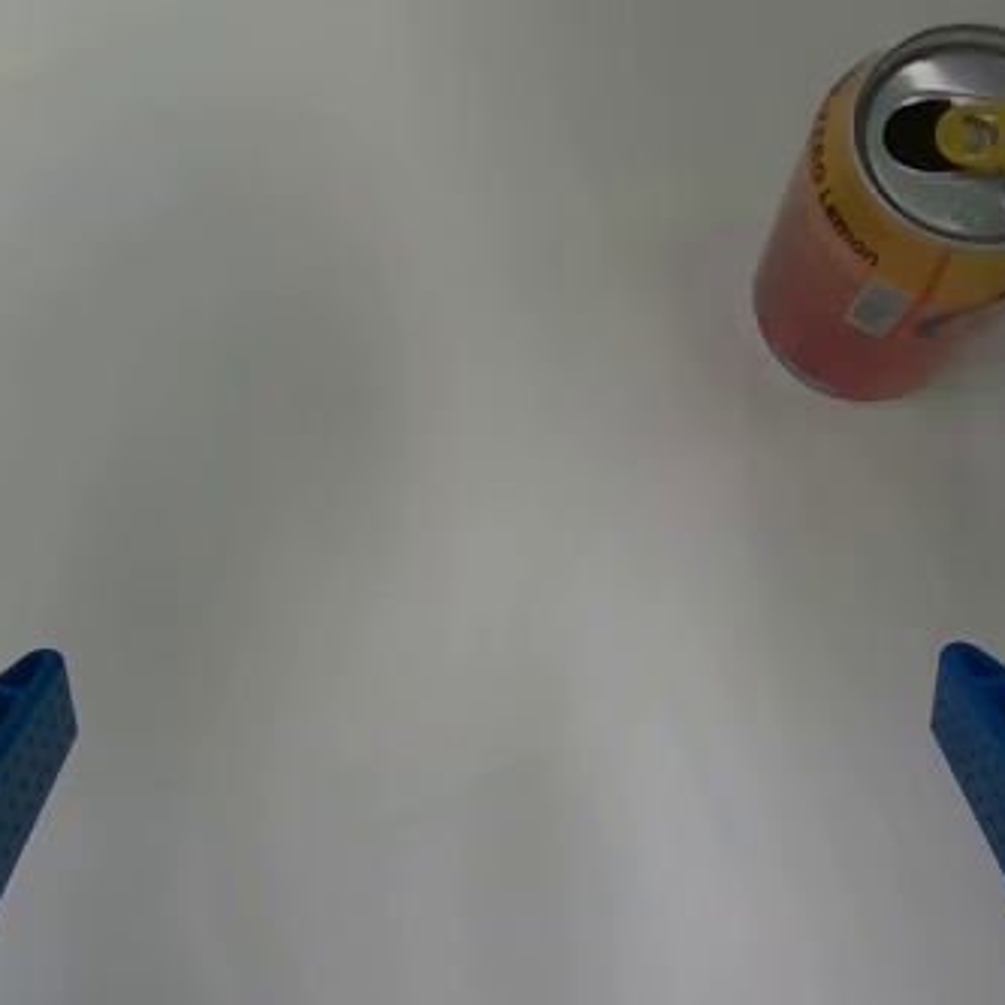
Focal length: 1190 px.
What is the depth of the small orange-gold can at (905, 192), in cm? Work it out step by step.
Physical size ≈ 6.2 cm
Edges: (826, 97), (999, 306)
Apparent size = √((999 − 826)² + (306 − 97)²) = 271 px
Depth = focal length × physical size ÷ apparent size = 1190 × 6.2 ÷ 271 = 27.2 cm
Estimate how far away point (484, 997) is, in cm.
32.8
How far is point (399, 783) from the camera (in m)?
0.346
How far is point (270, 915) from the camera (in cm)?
33.8
